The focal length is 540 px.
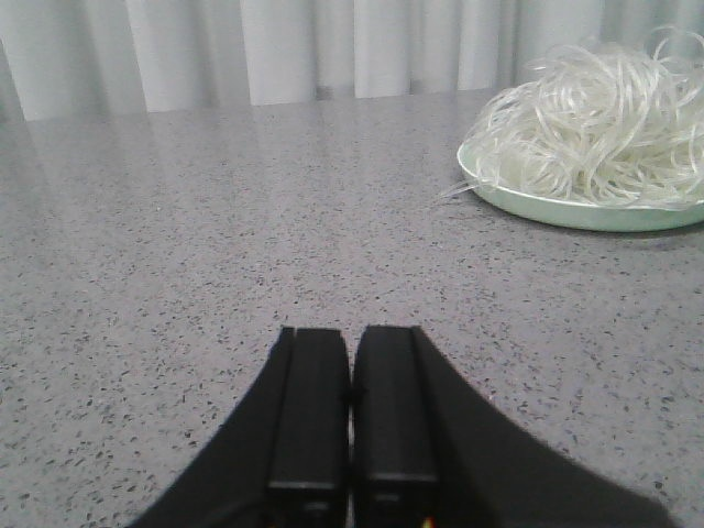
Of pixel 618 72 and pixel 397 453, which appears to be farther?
pixel 618 72

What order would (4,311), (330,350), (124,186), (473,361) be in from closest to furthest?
(330,350)
(473,361)
(4,311)
(124,186)

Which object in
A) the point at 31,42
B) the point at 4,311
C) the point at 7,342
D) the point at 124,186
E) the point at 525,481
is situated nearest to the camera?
the point at 525,481

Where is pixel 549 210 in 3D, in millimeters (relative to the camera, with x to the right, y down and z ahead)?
(115, -17, 318)

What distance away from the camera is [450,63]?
0.69m

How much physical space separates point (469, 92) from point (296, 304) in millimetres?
496

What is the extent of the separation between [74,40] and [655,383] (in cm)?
71.0

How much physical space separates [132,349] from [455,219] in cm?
20.5

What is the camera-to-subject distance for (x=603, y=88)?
326 mm

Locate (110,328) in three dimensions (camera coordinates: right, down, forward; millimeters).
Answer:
(-116, 43, 261)

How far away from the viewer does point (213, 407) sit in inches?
8.20

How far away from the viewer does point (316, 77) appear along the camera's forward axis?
2.314 feet

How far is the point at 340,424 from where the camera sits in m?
0.08

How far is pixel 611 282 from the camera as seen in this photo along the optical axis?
0.889ft

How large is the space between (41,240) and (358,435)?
343 mm

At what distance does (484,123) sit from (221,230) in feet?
0.65

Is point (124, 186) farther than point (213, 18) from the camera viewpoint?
No

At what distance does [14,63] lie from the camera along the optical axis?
648 millimetres

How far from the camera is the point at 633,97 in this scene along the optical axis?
0.32 meters

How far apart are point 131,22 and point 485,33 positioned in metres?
0.42

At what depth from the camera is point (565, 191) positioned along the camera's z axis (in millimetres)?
325

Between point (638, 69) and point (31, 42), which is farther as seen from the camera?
point (31, 42)

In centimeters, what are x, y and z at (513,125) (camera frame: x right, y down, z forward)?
(10.2, -7.3, 34.6)
